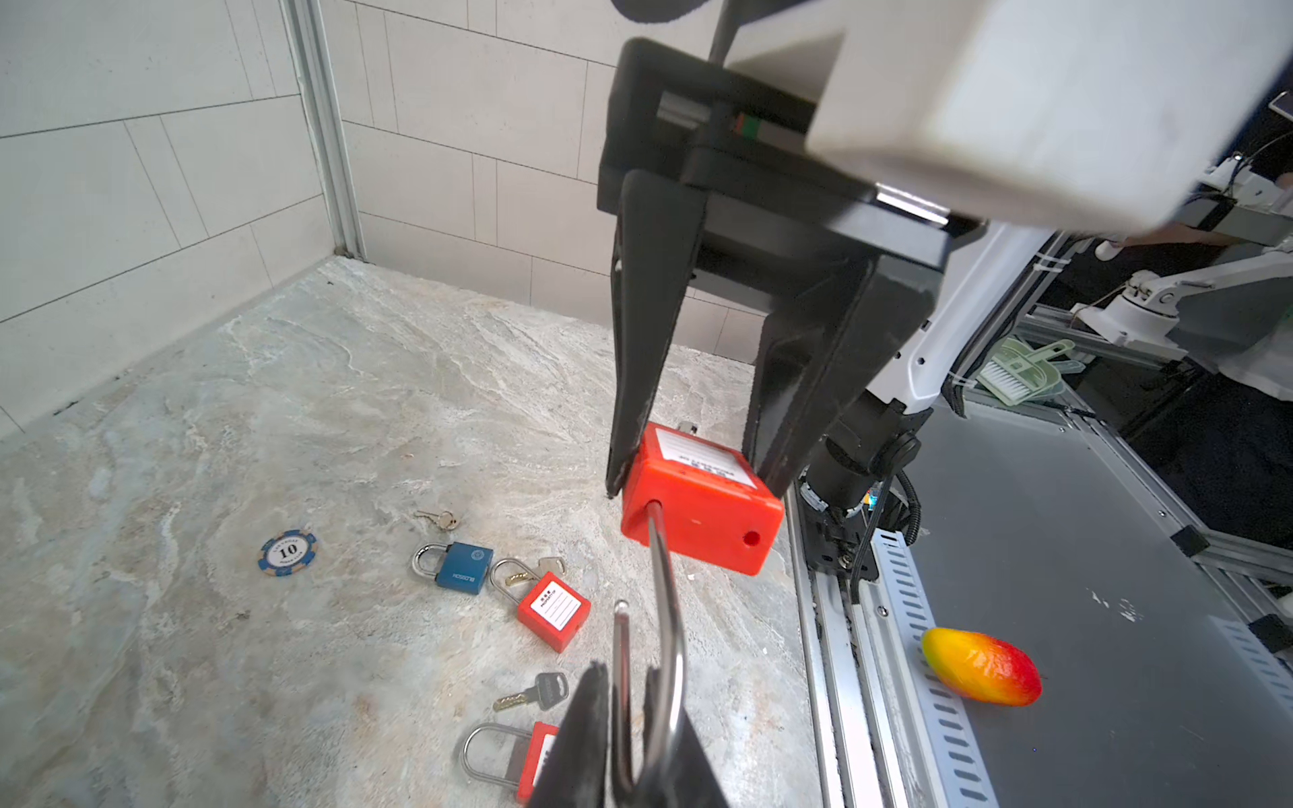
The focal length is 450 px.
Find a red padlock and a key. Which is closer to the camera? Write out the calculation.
Red padlock: pixel (724, 514), depth: about 11.3 cm
Key: pixel (549, 691), depth: about 33.1 cm
Compare the depths: 11.3 < 33.1
Closer: red padlock
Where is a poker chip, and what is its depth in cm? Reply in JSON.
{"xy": [289, 551], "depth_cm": 37.0}
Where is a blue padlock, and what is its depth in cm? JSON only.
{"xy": [465, 565], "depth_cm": 37.5}
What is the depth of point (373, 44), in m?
0.609
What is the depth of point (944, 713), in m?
0.368
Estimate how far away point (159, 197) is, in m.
0.496
